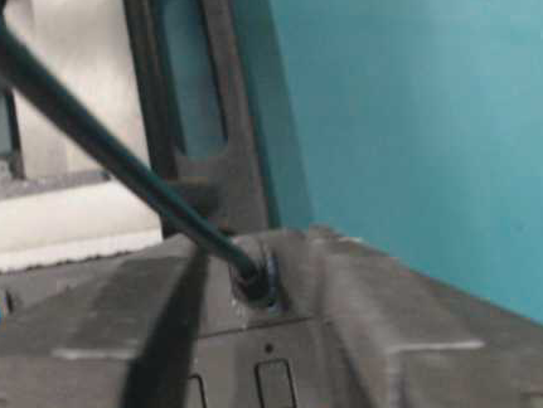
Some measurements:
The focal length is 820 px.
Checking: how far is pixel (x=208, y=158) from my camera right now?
25 centimetres

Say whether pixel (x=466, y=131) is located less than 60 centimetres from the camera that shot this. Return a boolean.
true

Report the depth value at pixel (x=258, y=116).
26 centimetres

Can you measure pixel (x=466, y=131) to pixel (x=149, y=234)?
12 centimetres

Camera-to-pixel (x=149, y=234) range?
19 centimetres

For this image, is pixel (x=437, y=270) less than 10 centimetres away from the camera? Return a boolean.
false

